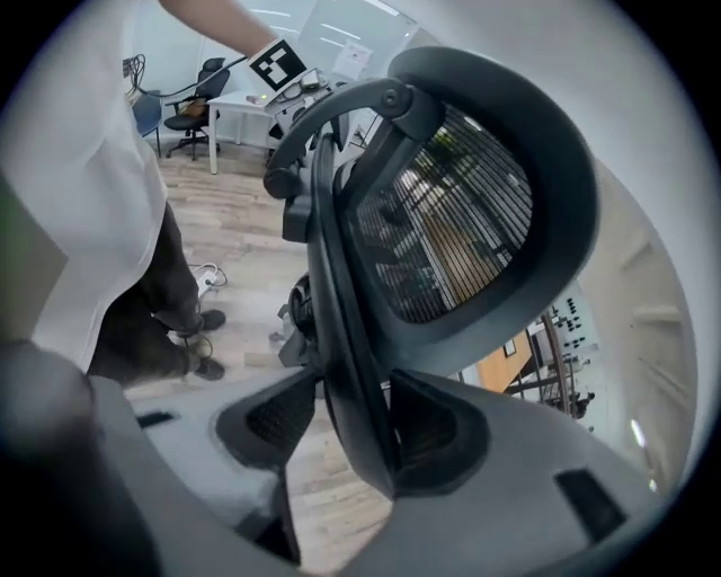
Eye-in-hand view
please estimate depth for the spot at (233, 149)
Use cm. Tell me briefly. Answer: About 161.6 centimetres from the camera.
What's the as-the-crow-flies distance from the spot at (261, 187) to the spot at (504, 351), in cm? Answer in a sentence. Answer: They're about 236.0 centimetres apart.
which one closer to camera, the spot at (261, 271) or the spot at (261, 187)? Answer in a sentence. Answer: The closer one is the spot at (261, 271).
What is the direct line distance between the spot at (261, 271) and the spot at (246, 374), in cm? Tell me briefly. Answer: Approximately 70.8 centimetres.
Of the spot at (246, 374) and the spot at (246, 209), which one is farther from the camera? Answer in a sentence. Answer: The spot at (246, 209) sits farther back.
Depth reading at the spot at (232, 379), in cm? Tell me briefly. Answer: Somewhere near 75.9 centimetres.
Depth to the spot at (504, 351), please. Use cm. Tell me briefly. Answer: Looks like 66.7 centimetres.
